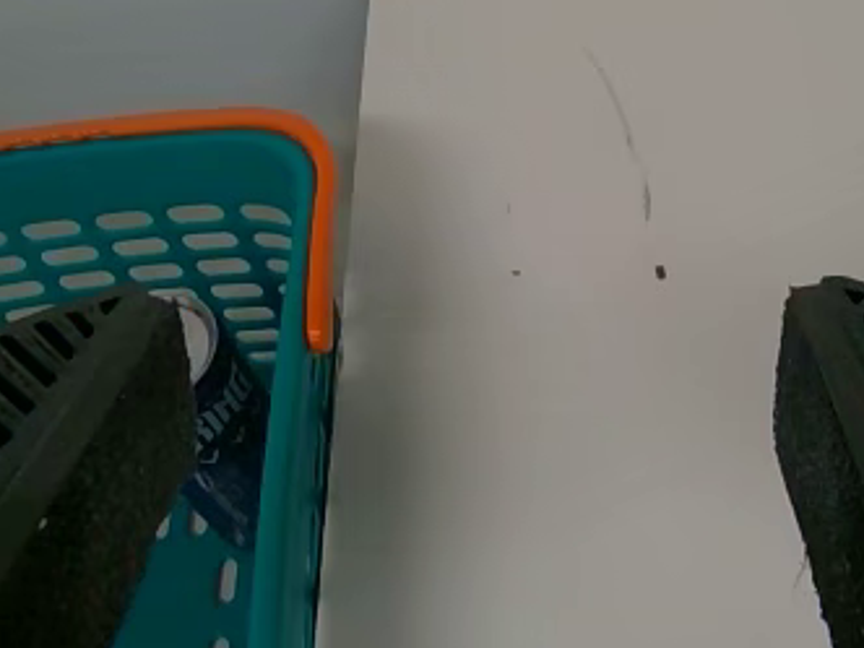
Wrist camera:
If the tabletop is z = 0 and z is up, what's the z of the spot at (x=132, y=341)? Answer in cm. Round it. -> 26 centimeters
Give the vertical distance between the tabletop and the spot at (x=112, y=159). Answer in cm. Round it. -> 3 centimeters
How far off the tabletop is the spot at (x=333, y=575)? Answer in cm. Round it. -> 0 centimeters
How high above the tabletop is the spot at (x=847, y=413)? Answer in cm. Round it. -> 26 centimeters
